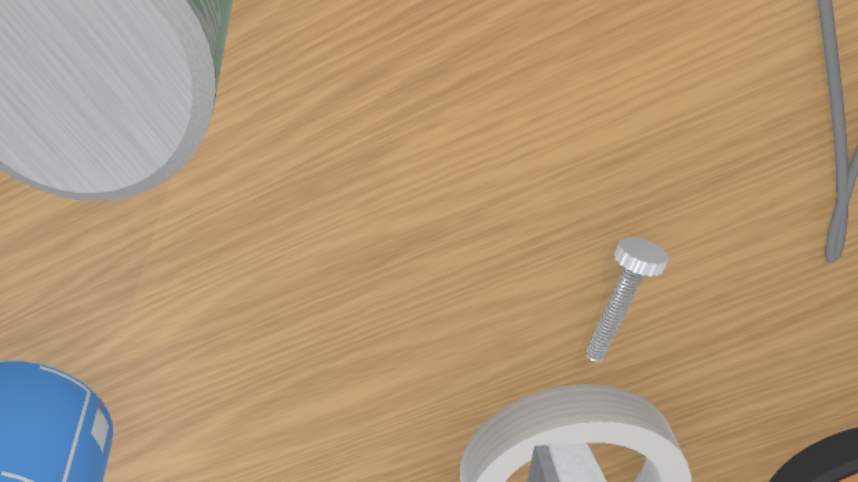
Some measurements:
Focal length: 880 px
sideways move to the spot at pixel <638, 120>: right by 13 cm
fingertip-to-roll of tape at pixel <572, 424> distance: 28 cm
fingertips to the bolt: 25 cm
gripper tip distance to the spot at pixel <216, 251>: 23 cm
